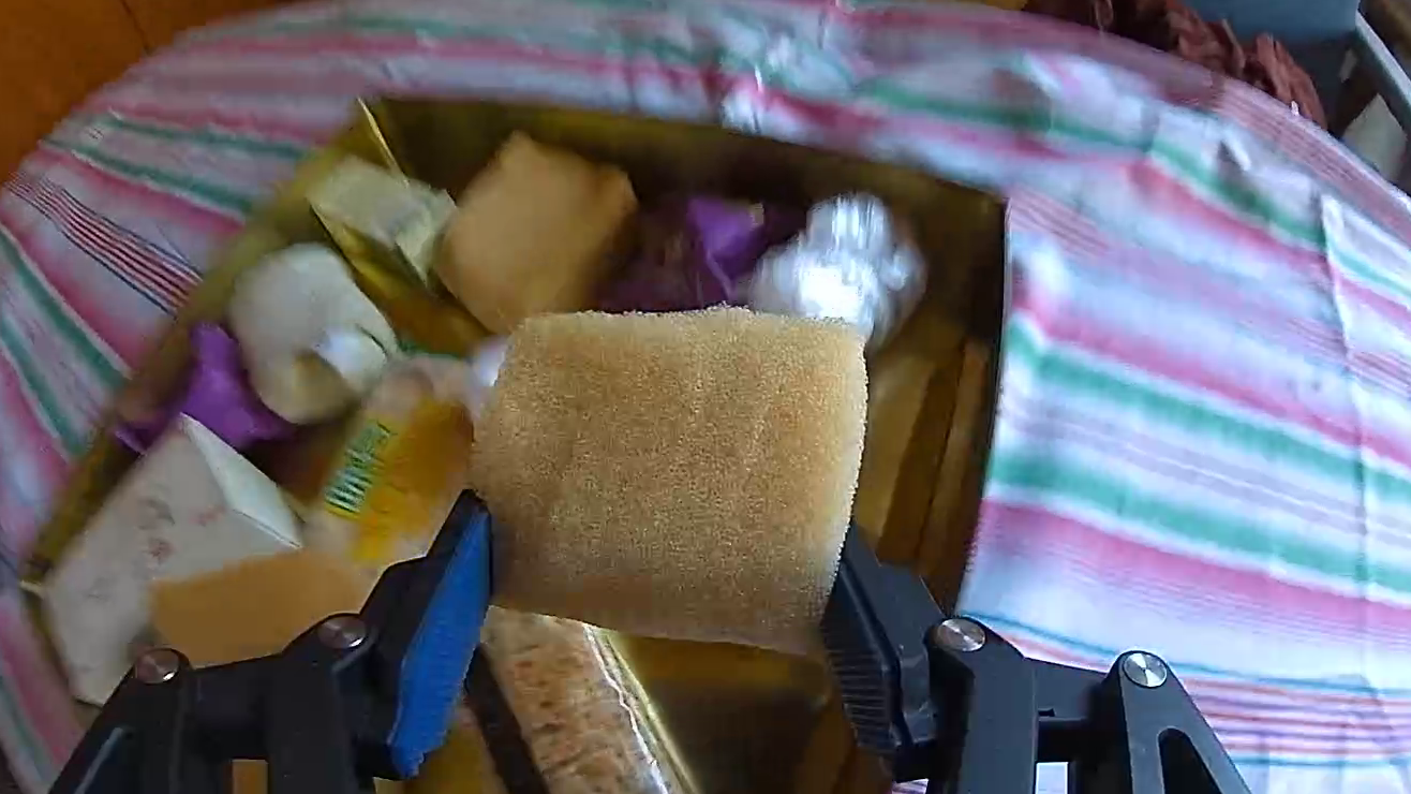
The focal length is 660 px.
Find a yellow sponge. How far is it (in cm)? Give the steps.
Pixel: (666, 472)
Endpoints: (644, 634), (684, 315)
Apparent size = sqrt((684 - 644)**2 + (634 - 315)**2) = 321 px
Physical size ~ 5.4 cm
Depth = focal length * physical size / apparent size = 660 * 5.4 / 321 = 11.1 cm
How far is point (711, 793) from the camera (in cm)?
14.6
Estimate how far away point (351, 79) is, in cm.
40.0
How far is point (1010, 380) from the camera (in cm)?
20.2
